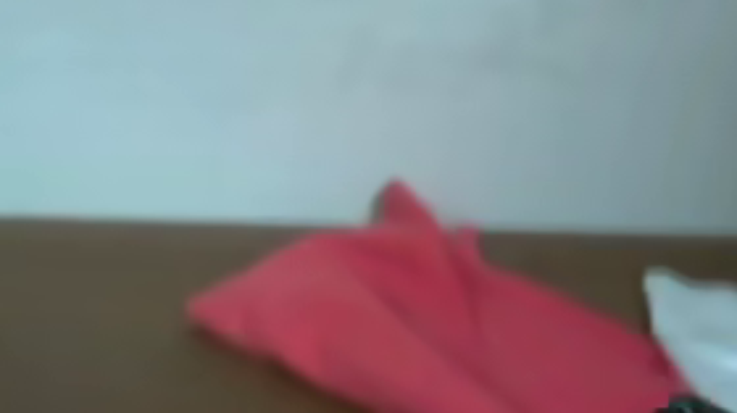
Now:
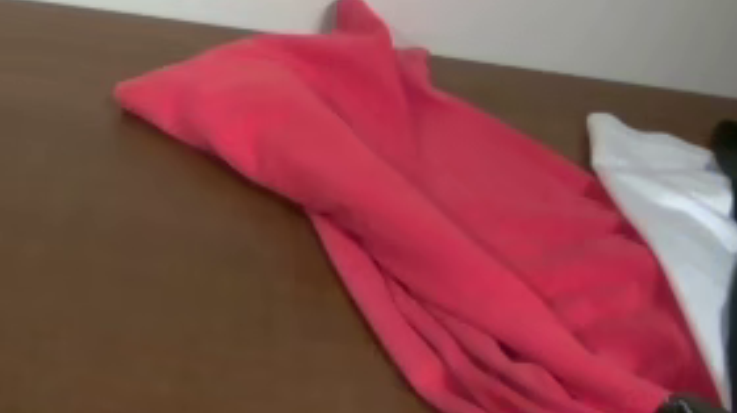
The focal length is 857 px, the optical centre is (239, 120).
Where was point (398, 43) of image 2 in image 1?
[447, 225]
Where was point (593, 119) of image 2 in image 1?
[649, 281]
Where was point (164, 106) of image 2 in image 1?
[232, 319]
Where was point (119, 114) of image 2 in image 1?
[192, 331]
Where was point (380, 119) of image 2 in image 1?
[437, 308]
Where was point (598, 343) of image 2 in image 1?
out of view
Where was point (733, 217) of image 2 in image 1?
out of view
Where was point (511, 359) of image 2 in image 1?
out of view
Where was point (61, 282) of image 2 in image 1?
out of view
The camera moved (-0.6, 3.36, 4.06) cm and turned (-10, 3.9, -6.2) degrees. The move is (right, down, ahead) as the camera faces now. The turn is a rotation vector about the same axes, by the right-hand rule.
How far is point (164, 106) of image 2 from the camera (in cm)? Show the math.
In image 1: (232, 319)
Lens distortion: small
Without the rotation = (232, 319) rotated by (10, -3.9, 6.2) degrees = (161, 162)
Parallax in y = 162 - 106 = 56 px
Pixels from centre = 162 - 120 = 42 px
Depth = (focal length × move down - pixels from centre × move ahead) / parallax = (857 × 3.36 - 42 × 4.06) / 56 = (2879.52 - 170.52) / 56 = 2709 / 56 = 48.4 cm
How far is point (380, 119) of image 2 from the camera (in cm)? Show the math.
In image 1: (437, 308)
Lens distortion: small
Without the rotation = (437, 308) rotated by (10, -3.9, 6.2) degrees = (360, 171)
Parallax in y = 171 - 119 = 52 px
Pixels from centre = 171 - 120 = 51 px
Depth = (focal length × move down - pixels from centre × move ahead) / parallax = (857 × 3.36 - 51 × 4.06) / 52 = (2879.52 - 207.06) / 52 = 2672.46 / 52 = 51.4 cm
